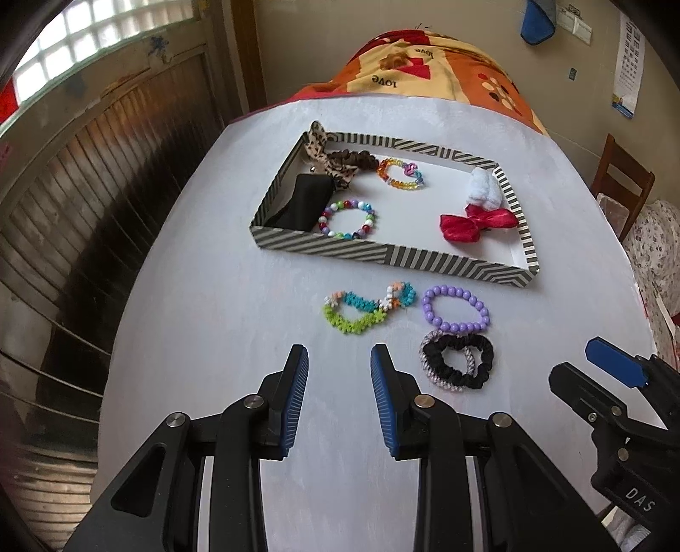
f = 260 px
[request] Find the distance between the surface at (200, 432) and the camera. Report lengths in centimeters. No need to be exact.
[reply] 7
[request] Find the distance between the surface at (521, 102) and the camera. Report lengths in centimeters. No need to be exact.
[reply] 45
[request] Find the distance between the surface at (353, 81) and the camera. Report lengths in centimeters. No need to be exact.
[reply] 41
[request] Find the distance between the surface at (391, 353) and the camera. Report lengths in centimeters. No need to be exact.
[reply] 23
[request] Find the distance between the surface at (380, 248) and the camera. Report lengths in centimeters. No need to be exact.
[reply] 25
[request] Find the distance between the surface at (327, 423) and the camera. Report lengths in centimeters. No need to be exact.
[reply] 20
